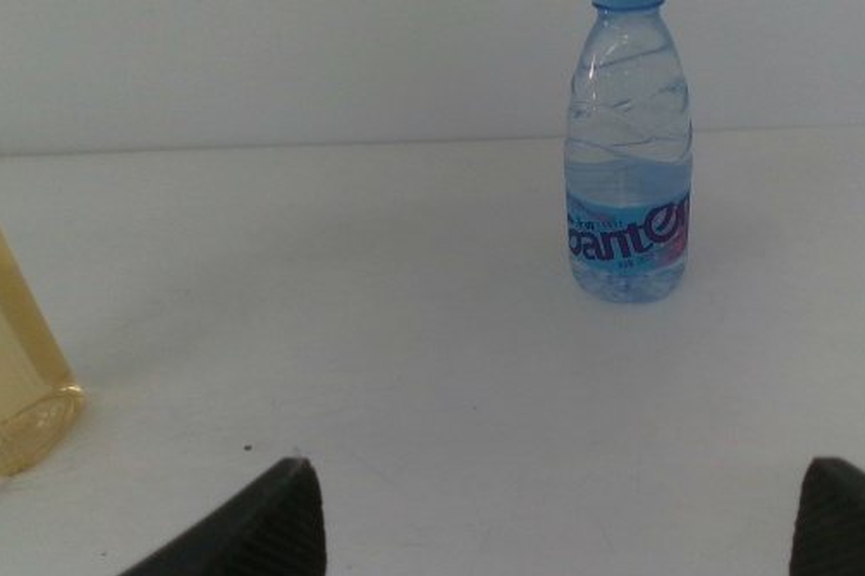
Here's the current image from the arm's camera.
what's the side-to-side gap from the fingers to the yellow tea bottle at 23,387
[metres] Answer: left by 0.225 m
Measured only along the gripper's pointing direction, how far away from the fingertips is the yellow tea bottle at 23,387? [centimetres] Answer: 20.9 cm
